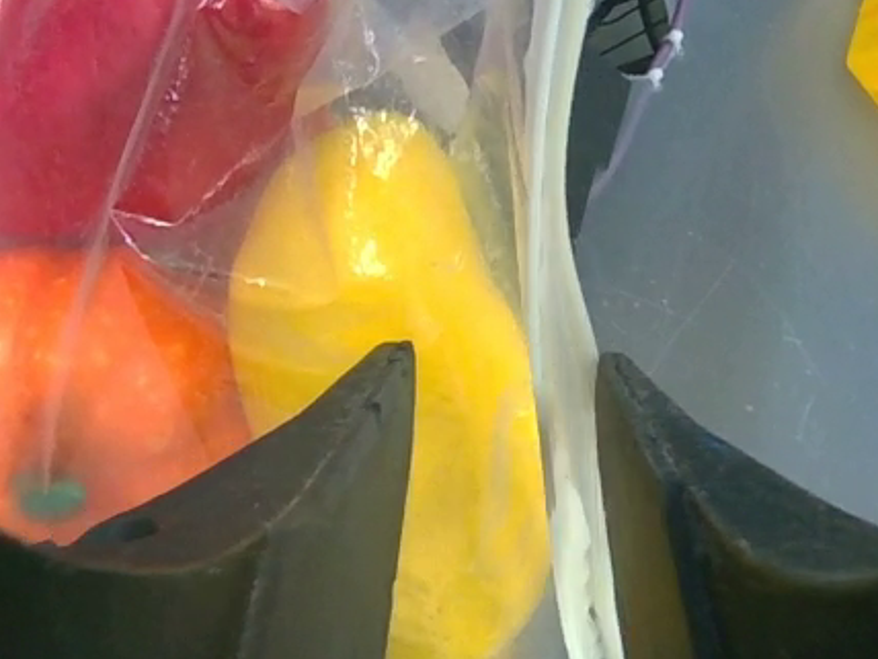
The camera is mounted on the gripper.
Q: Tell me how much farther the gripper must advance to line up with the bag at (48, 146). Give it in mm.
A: Estimated 57 mm.
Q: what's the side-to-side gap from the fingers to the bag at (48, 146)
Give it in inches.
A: Around 3.8 in left.
